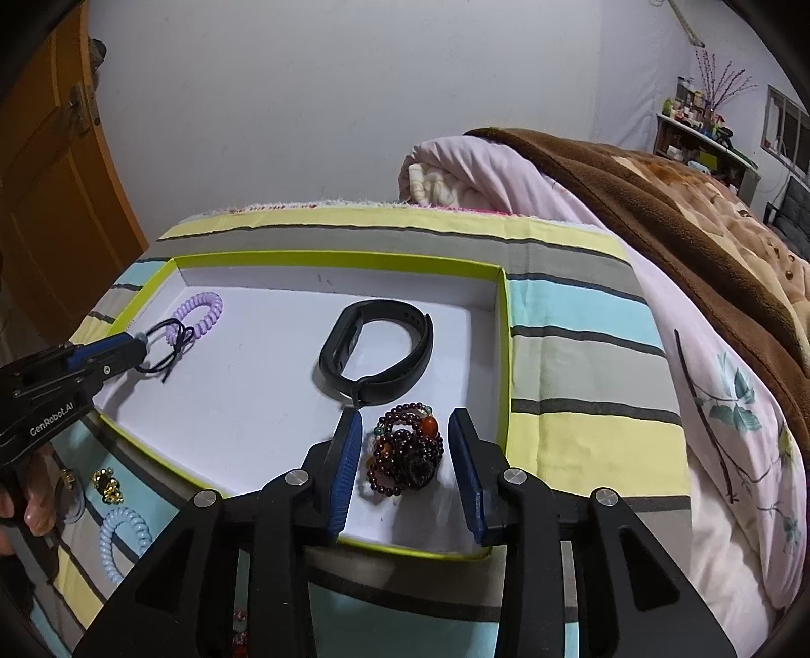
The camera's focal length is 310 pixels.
Q1. the black wristband broader than 0.072 metres
A1. no

Q2. Range to the black wristband, in m? A rough figure will do.
A2. 0.15 metres from the camera.

